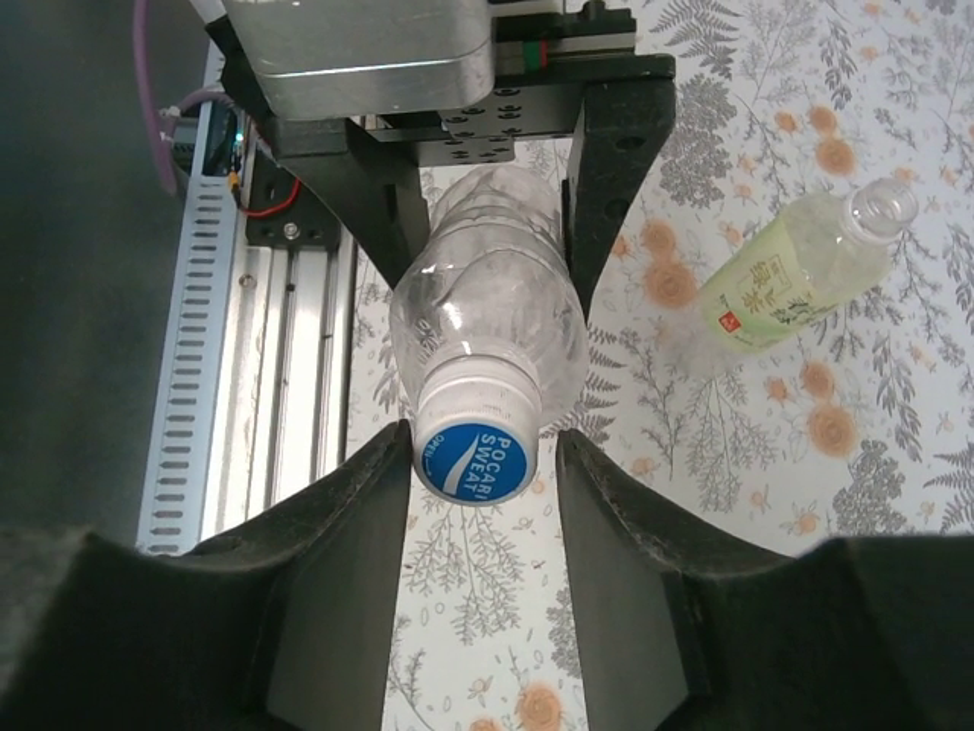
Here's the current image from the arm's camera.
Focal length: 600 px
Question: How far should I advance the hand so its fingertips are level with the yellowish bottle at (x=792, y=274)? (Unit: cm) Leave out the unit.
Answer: 16.1

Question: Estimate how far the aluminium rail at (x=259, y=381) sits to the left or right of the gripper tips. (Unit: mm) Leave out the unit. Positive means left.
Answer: 167

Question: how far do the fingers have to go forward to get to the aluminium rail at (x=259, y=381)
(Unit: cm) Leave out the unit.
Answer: 18.8

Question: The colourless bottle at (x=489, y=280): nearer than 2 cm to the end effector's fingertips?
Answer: no

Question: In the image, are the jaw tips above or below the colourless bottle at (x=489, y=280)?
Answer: below

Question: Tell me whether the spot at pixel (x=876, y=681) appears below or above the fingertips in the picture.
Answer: below

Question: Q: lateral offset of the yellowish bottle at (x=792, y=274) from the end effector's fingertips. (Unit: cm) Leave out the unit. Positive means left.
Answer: -16.3

